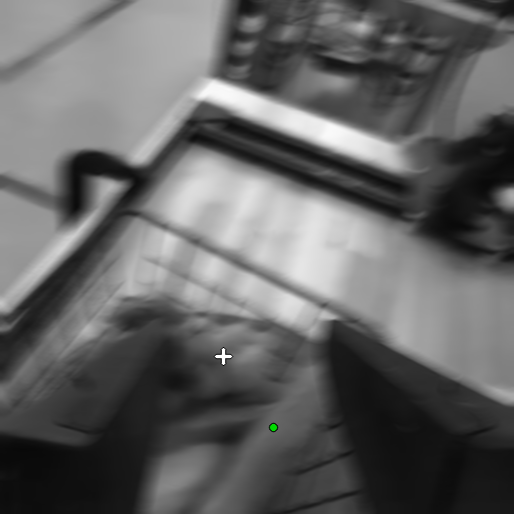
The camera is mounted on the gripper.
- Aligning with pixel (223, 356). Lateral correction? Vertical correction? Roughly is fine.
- 0.00 metres to the left, 0.11 metres down
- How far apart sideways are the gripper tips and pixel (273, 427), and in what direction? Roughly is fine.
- 0.03 metres to the right
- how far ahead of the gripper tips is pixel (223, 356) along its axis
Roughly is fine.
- 0.17 metres
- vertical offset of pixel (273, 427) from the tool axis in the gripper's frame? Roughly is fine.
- 0.14 metres down
